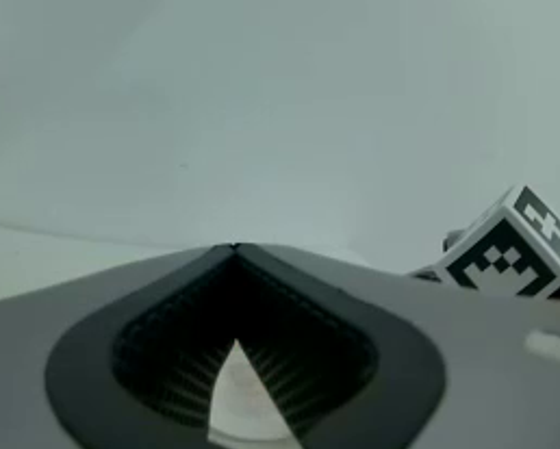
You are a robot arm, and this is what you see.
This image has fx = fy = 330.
In terms of distance to the camera, which is greater: pixel (202,187) or pixel (472,194)? Answer: pixel (472,194)
Work out how far pixel (224,55) is from the camera's viewpoint. Use cm. Just the number. Answer: 49.2
How far is it from pixel (202,187) over to pixel (224,55), in cm? Just the number. Answer: 23.5
Relative to the camera, is pixel (142,168) farther off than pixel (400,226)? (Y/N) Answer: N.
Which has the larger depth value, pixel (389,109) or pixel (482,148)? Answer: pixel (482,148)
Say how far pixel (482,148) is from pixel (142,168). Use cm. Just the number. Answer: 93.0
